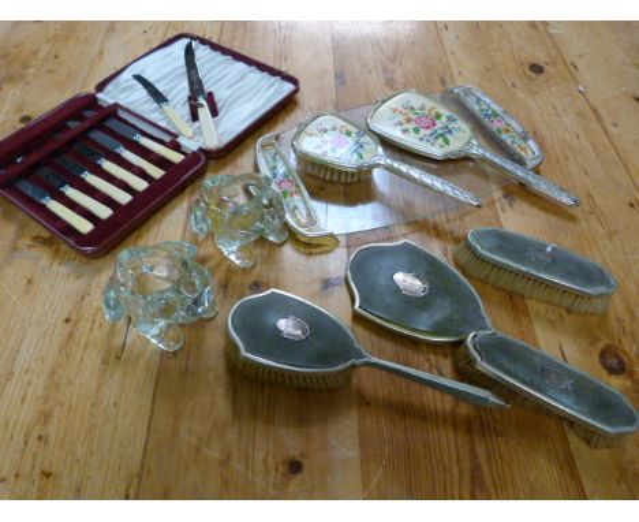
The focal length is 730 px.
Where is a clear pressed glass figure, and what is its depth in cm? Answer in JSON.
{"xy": [160, 291], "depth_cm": 57.5}
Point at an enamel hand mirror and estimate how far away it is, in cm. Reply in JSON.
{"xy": [448, 140], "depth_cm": 76.9}
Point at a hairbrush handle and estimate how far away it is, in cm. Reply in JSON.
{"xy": [438, 383], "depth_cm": 56.2}
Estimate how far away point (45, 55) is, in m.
0.877
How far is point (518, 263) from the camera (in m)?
0.641
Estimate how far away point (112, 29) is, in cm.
92.7
